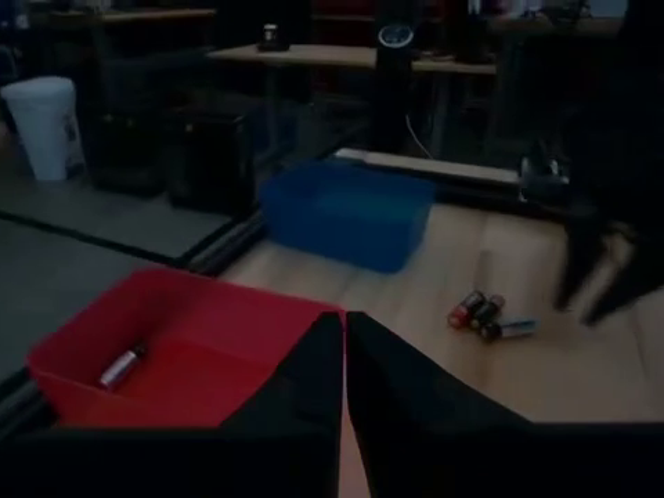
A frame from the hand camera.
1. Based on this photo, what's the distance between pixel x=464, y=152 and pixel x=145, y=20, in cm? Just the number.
252.5
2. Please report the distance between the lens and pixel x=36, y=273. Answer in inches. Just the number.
77.5
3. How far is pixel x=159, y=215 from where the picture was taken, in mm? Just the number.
2507
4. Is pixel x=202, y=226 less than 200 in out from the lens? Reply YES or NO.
YES
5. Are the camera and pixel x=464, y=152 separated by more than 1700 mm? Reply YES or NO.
YES
